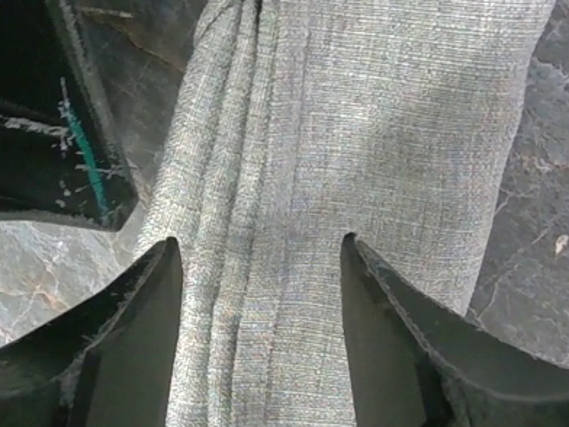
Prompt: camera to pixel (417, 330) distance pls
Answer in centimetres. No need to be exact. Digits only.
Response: 9

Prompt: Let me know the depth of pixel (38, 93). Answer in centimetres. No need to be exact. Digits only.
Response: 13

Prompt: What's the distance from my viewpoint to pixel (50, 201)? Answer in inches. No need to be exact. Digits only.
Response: 6

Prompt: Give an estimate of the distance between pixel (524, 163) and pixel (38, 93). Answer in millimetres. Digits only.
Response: 131

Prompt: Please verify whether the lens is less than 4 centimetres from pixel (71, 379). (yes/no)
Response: no

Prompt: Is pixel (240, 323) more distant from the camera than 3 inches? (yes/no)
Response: yes

